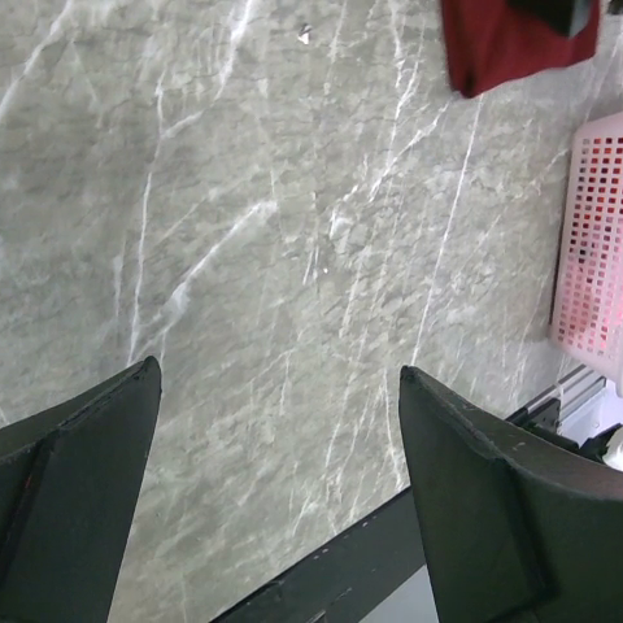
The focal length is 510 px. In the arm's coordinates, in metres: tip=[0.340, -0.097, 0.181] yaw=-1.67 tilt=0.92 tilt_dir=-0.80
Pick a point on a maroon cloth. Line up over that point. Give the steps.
Maroon cloth: at (500, 44)
Going straight down, the gripper lands at: (89, 291)
Error right in the picture: about 0.358 m
Error up in the picture: about 0.183 m
Picture right, in the arm's axes = (cos(yaw), sin(yaw)) = (cos(-1.67), sin(-1.67)) = (-0.099, -0.995)
Picture up, in the arm's axes = (-sin(yaw), cos(yaw)) = (0.995, -0.099)
Move = error right * picture right + error up * picture up = 0.358 * (-0.099, -0.995) + 0.183 * (0.995, -0.099) = (0.147, -0.374) m
New position = tip + move = (0.340, -0.097) + (0.147, -0.374) = (0.487, -0.471) m
Distance to move = sqrt(0.147^2 + (-0.374)^2) = 0.402 m
Already lined up (within 0.02 m)? 0.402 >= 0.02, so no
